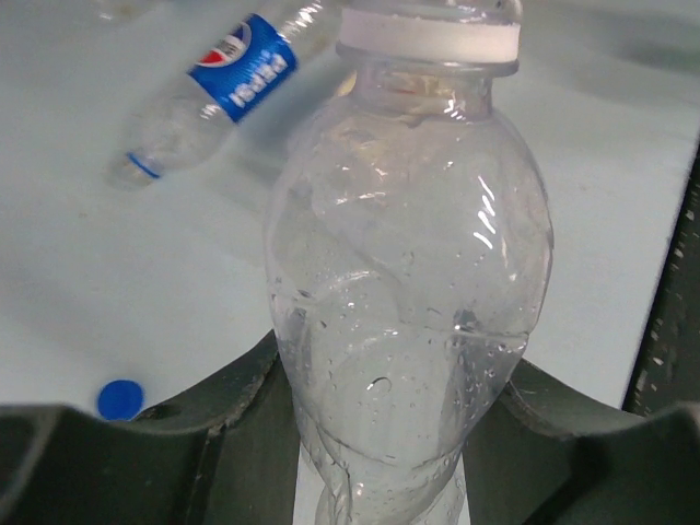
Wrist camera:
At what distance from the camera does the surface at (x=585, y=69) appear?
[1] 391 millimetres [2] 734 millimetres
[1]
How far is the surface at (x=614, y=391) from me, looking through this camera?
[1] 212 millimetres [2] 306 millimetres
[2]
need distance the surface at (x=335, y=271) to the surface at (x=664, y=170)
[1] 376 millimetres [2] 1146 millimetres [3] 656 millimetres [4] 215 millimetres
[1]
